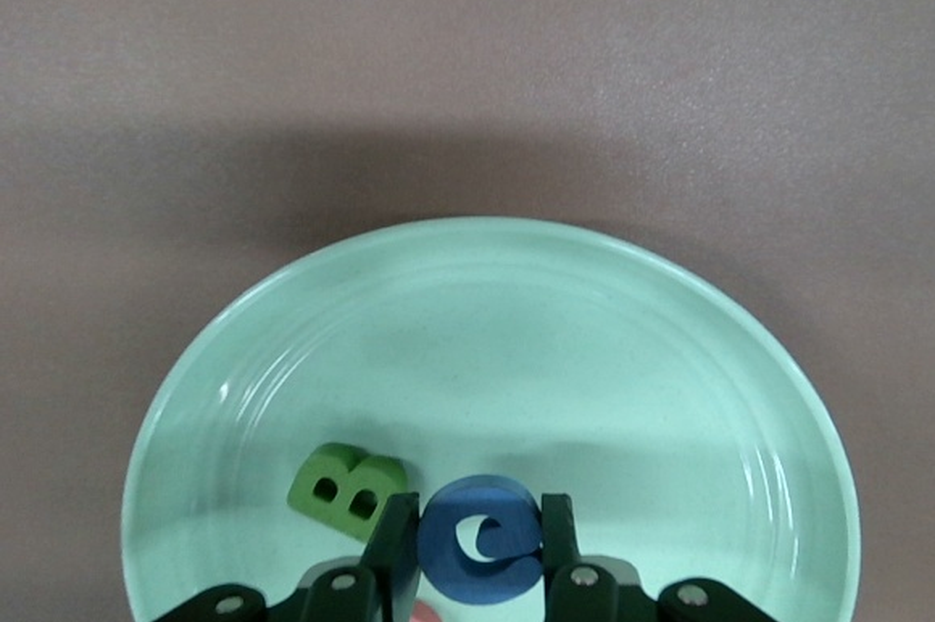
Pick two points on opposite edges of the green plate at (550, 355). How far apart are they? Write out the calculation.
True size ~ 17.5 cm
Edges: (148, 412), (841, 445)
Size in pixels = sqrt((841 - 148)**2 + (445 - 412)**2) = 694 px
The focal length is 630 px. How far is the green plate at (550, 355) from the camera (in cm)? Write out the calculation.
Distance from the camera = focal length * true size / size in pixels = 630 * 17.5 / 694 = 15.9 cm
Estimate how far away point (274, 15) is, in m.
0.160
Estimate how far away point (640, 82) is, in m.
0.162
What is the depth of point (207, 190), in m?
0.171
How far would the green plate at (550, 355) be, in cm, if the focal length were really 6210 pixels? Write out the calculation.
Distance from the camera = focal length * true size / size in pixels = 6210 * 17.5 / 694 = 156.6 cm
